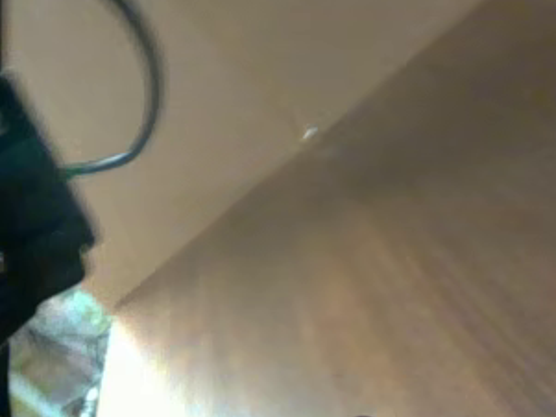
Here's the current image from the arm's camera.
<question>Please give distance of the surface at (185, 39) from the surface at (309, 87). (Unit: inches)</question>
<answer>Roughly 6.9 in.</answer>
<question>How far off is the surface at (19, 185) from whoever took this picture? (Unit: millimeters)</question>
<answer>Its depth is about 177 mm.</answer>
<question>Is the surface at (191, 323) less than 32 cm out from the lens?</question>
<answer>No.</answer>
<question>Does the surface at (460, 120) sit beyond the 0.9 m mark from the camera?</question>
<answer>No.</answer>
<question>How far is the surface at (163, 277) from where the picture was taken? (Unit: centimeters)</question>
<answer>Roughly 83.8 cm.</answer>
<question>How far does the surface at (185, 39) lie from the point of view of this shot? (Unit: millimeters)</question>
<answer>Depth: 762 mm.</answer>
